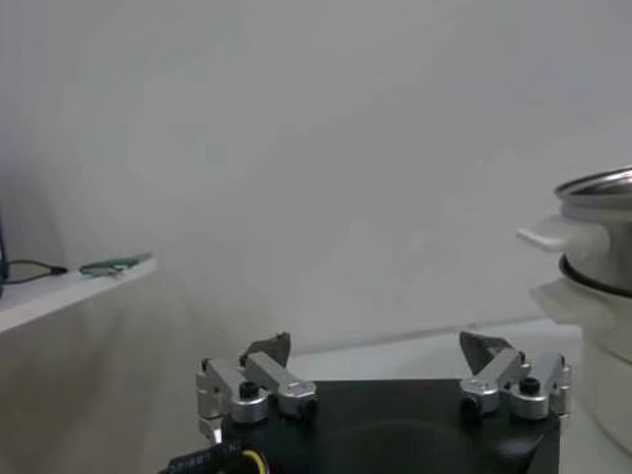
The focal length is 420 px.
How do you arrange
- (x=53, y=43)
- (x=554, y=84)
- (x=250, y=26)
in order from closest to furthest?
1. (x=554, y=84)
2. (x=250, y=26)
3. (x=53, y=43)

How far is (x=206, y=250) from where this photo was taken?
718 millimetres

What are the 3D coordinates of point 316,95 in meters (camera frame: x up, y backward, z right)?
(0.214, -0.647, 0.001)

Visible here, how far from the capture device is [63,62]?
713mm

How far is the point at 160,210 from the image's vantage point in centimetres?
72.2

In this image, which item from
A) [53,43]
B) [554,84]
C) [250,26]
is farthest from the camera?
[53,43]

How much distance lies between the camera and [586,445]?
13.37 inches

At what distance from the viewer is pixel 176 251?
72.8 centimetres

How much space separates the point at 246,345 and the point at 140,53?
49.9 cm

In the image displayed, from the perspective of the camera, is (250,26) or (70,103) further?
(70,103)

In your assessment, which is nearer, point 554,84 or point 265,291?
point 554,84

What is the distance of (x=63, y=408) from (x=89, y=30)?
2.170ft

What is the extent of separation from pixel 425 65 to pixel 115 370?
735 mm

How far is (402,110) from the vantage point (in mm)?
627

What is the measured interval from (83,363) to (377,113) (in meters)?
0.676

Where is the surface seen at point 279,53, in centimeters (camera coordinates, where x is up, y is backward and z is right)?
(27.7, -64.8, -5.3)

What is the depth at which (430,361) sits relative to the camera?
580mm

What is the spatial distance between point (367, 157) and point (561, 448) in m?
0.450

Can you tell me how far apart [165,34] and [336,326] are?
53.3 centimetres

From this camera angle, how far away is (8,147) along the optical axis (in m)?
0.753

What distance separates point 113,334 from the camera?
77.3 centimetres

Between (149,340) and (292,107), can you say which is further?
(149,340)

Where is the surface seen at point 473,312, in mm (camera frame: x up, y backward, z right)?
(-121, -657, 252)
